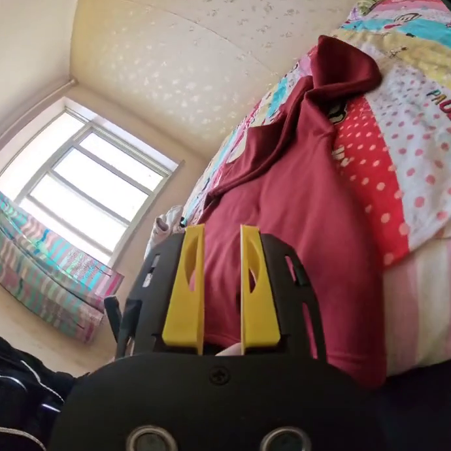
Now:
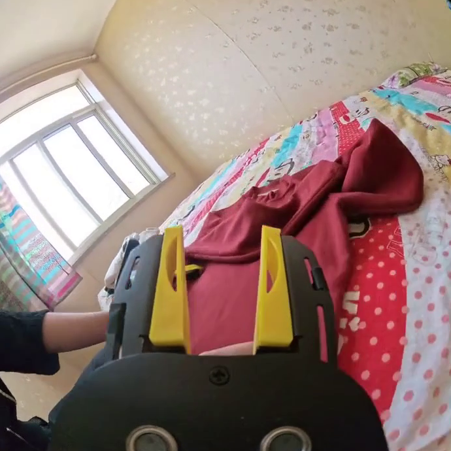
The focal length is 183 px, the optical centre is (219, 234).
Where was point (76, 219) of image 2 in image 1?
[104, 227]
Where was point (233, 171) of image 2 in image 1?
[235, 138]
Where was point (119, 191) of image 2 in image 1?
[137, 191]
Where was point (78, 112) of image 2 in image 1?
[76, 134]
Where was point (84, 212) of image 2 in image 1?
[110, 218]
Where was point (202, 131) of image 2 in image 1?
[197, 113]
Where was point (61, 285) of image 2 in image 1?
[106, 287]
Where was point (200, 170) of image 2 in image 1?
[206, 151]
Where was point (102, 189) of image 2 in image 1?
[121, 194]
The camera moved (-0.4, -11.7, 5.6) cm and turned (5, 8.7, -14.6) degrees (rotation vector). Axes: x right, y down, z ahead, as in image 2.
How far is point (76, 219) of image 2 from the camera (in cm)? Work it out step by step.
Same point in image 1: (104, 227)
Lens distortion: too large to triangulate
Depth by eye ~ 146.4 cm
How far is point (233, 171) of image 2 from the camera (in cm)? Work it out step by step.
Same point in image 1: (235, 138)
Lens distortion: too large to triangulate
Depth by eye ~ 126.6 cm
